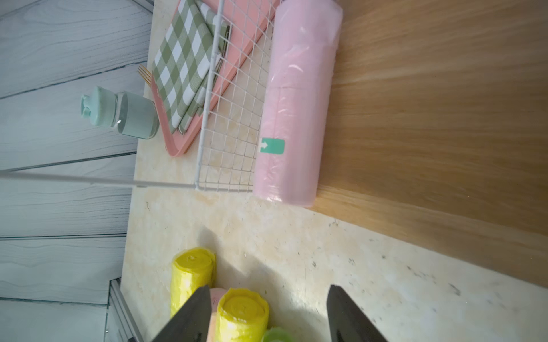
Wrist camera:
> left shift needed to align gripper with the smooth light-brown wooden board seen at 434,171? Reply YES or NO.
NO
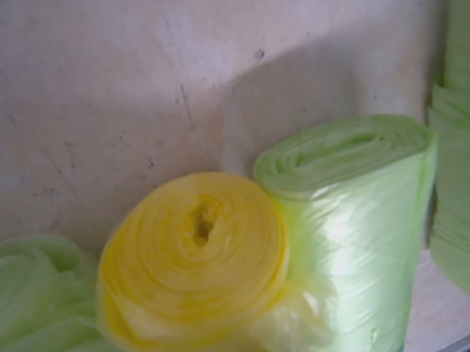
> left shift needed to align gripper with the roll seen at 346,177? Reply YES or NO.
NO
